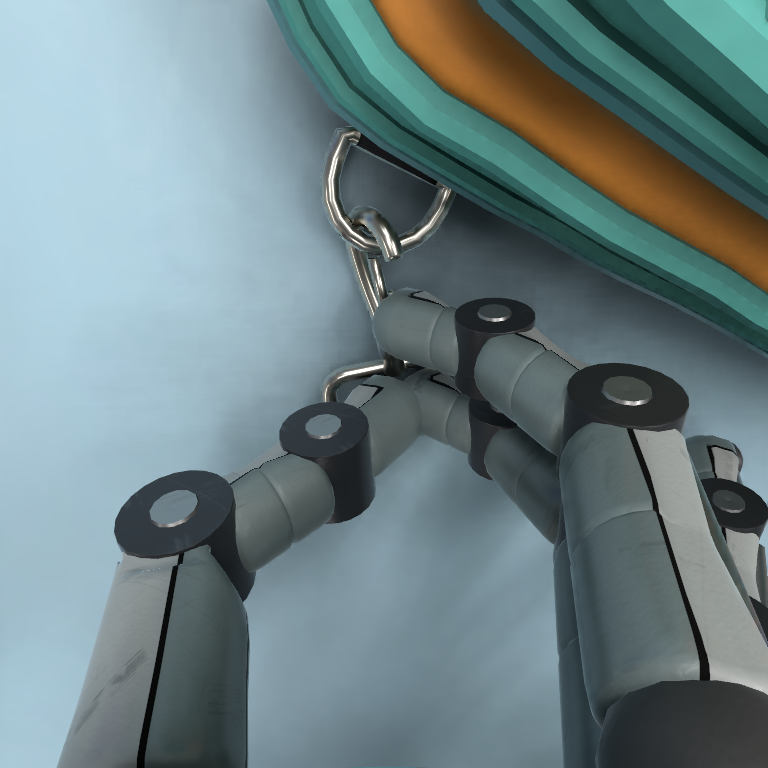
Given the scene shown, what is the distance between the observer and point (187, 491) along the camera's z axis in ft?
0.287

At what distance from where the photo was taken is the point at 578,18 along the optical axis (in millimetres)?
48

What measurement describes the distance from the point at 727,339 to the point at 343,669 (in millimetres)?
140

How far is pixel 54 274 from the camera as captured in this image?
0.108 metres

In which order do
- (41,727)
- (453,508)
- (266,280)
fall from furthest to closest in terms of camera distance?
(41,727) → (453,508) → (266,280)

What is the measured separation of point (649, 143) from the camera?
0.065 m

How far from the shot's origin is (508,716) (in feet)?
0.619

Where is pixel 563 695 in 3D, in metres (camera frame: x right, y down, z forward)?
(0.021, 0.037, 0.065)

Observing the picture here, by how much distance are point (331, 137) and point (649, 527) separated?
0.084 m

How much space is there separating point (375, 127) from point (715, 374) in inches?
4.12

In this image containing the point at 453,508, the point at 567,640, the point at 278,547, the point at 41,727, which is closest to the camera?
the point at 567,640

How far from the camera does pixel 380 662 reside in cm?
17.0

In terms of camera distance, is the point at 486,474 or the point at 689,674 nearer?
the point at 689,674

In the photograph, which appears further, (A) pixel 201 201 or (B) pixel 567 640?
(A) pixel 201 201

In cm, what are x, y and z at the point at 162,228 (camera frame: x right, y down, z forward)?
(-4.2, -3.0, 10.6)

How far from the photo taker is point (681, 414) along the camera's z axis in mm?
67

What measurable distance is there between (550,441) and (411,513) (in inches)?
2.85

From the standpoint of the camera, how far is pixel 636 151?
2.58 inches

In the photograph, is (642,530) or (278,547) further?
(278,547)

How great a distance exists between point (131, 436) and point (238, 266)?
4.8 cm

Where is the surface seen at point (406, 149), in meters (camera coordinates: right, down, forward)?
(0.003, -0.032, 0.076)

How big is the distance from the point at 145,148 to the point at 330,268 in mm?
39

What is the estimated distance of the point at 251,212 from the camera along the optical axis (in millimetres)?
107
